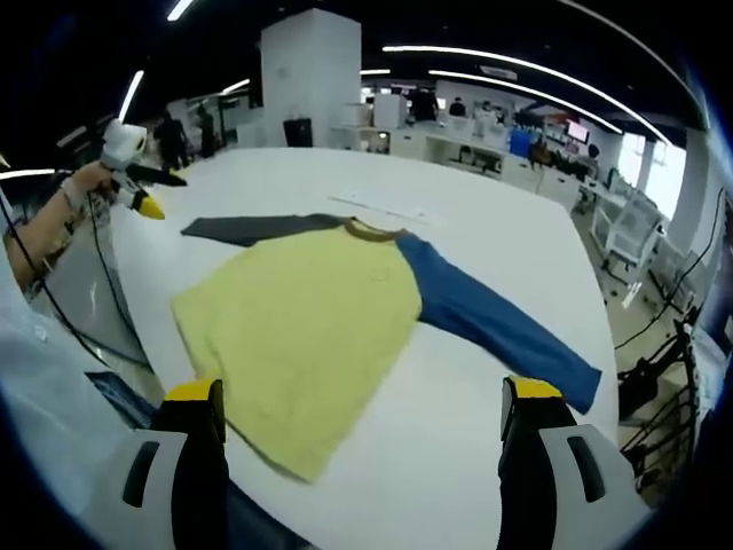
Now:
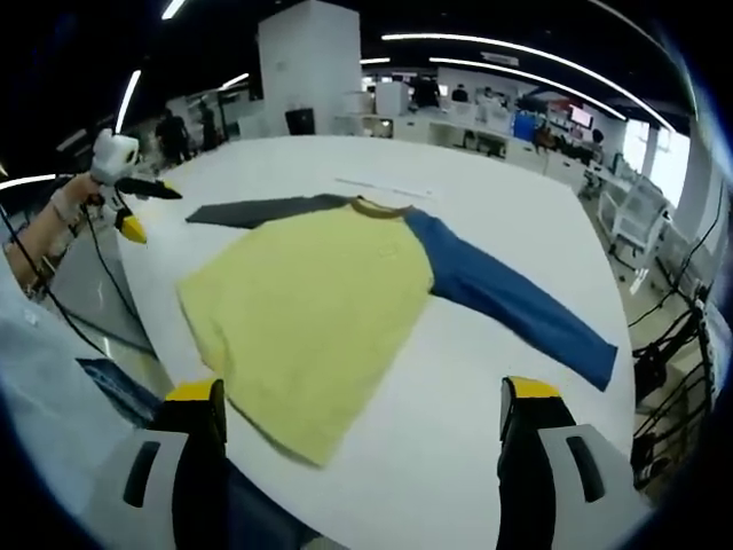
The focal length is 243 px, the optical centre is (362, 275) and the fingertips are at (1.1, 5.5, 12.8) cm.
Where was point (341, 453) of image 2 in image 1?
[329, 471]
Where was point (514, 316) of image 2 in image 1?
[499, 343]
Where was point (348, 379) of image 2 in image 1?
[337, 402]
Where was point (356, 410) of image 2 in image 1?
[344, 432]
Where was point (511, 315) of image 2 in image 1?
[496, 342]
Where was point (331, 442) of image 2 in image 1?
[320, 461]
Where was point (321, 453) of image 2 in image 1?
[310, 470]
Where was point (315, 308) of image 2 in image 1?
[307, 332]
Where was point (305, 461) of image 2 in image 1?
[295, 477]
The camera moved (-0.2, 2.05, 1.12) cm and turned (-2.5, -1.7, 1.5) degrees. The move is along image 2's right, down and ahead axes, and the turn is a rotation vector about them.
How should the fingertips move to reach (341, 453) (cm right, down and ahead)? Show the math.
In image 1: (329, 471)
Lens distortion: too large to triangulate
Estimated depth ≈ 16.5 cm
Right of the camera ≈ -1.7 cm
Down from the camera ≈ 15.2 cm
From the fingertips = (right, down, depth) − fingertips = (-1.7, 15.2, 16.5) − (1.1, 5.5, 12.8) = (-2.8, 9.7, 3.7) cm
Between the fingers? no
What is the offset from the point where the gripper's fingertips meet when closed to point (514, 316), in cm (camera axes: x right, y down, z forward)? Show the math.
In image 1: (499, 343)
Lens distortion: too large to triangulate
Estimated depth ≈ 25.4 cm
Right of the camera ≈ 18.9 cm
Down from the camera ≈ 5.1 cm
From the fingertips = (right, down, depth) − fingertips = (18.9, 5.1, 25.4) − (1.1, 5.5, 12.8) = (17.8, -0.4, 12.6) cm
Between the fingers? no
